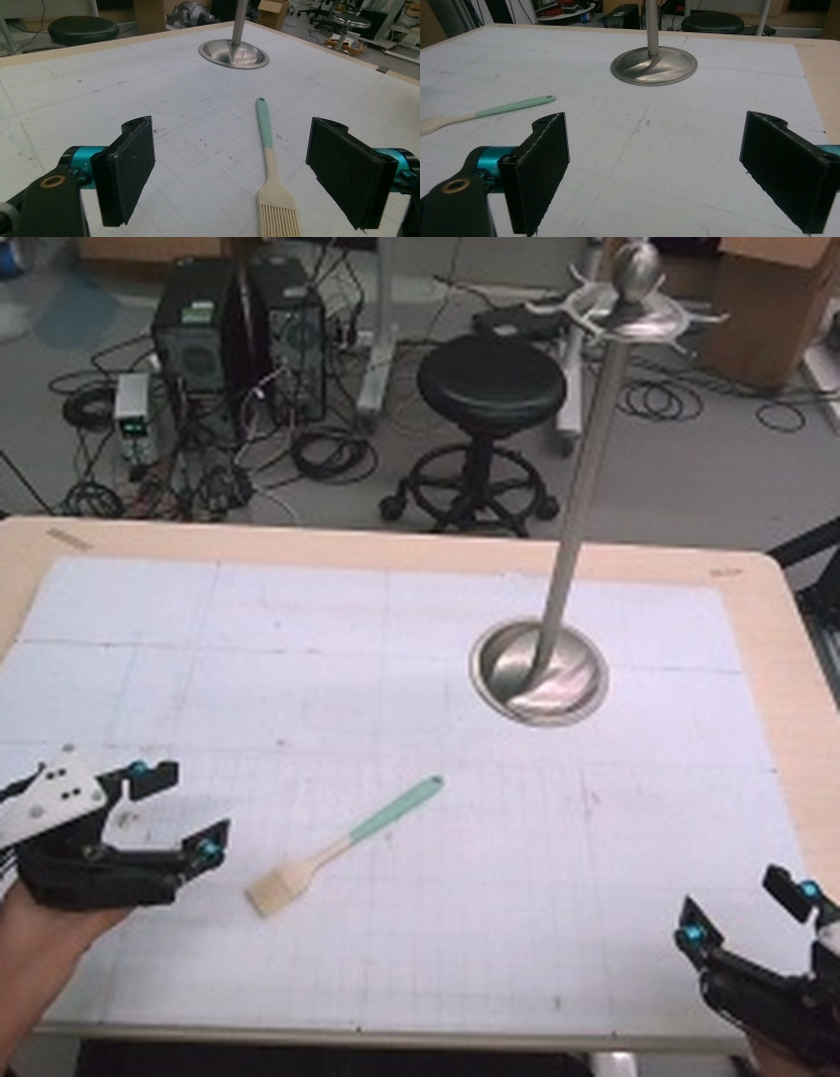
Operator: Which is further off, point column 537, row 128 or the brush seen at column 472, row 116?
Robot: Looks like the brush seen at column 472, row 116.
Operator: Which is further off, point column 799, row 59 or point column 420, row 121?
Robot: Looks like point column 799, row 59.
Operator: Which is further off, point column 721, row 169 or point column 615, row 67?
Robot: Looks like point column 615, row 67.
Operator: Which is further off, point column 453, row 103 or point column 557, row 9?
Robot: Looks like point column 557, row 9.
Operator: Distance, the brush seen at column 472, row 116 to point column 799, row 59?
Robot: Roughly 50.9 cm in a straight line.
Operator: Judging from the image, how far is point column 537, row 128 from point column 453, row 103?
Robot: Around 36.5 cm.
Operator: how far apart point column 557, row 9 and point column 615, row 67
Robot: ~293.1 cm
